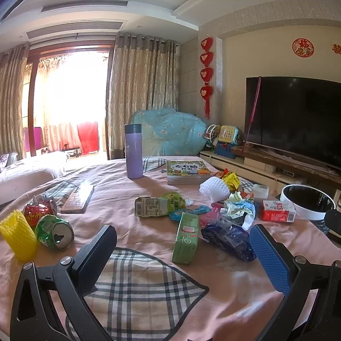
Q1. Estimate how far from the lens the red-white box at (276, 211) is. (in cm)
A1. 30.1 centimeters

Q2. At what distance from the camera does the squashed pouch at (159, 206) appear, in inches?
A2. 14.4 inches

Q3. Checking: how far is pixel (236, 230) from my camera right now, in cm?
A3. 23.0 centimeters

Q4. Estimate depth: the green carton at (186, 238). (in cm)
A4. 22.2 centimeters

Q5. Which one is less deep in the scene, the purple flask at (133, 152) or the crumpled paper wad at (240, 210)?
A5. the crumpled paper wad

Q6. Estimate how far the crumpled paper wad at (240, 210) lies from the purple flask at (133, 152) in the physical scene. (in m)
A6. 0.406 meters

